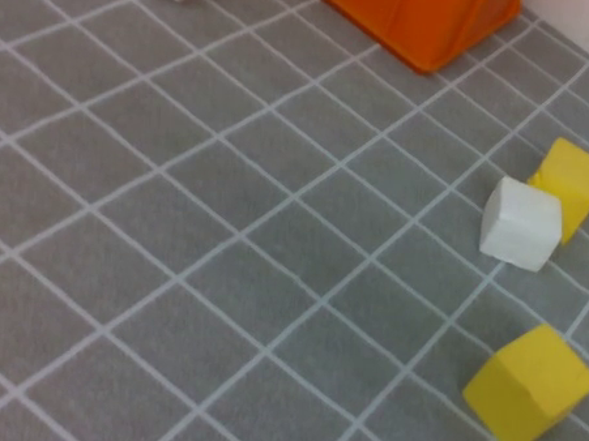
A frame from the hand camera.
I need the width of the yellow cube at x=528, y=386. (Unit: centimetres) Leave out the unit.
4.9
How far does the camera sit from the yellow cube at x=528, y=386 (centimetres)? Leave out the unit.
31.9
